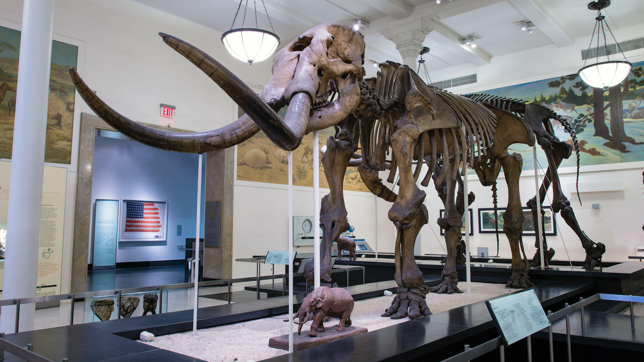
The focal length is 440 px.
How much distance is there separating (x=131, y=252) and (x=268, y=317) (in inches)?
565

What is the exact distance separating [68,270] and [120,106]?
367cm

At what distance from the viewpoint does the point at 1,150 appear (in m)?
8.08

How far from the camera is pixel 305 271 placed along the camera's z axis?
3307mm

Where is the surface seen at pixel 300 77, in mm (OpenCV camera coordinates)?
(-139, -655, 2781)

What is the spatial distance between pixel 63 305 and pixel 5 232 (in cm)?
219

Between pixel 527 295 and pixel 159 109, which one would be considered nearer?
pixel 527 295

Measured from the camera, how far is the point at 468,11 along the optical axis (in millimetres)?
11281

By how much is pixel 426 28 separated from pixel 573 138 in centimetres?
572

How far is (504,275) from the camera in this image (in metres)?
6.76

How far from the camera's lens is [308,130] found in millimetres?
2756

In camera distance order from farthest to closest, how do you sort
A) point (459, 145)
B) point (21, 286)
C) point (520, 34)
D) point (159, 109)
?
point (520, 34) > point (159, 109) > point (459, 145) > point (21, 286)

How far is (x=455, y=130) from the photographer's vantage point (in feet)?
16.0

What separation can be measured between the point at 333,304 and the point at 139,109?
347 inches

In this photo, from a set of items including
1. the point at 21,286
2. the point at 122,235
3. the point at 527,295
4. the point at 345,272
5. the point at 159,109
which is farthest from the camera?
the point at 122,235

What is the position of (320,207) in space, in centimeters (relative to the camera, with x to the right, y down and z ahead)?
(-3, 42, 697)

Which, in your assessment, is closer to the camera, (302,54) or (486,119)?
(302,54)

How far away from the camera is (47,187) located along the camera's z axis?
845 cm

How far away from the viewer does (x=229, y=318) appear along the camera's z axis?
12.0ft

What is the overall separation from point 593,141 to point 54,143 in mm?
13686

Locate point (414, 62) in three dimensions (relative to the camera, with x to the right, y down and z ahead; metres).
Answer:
(2.49, -3.19, 11.77)

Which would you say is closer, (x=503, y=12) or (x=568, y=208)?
(x=568, y=208)

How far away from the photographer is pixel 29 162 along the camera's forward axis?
13.4ft
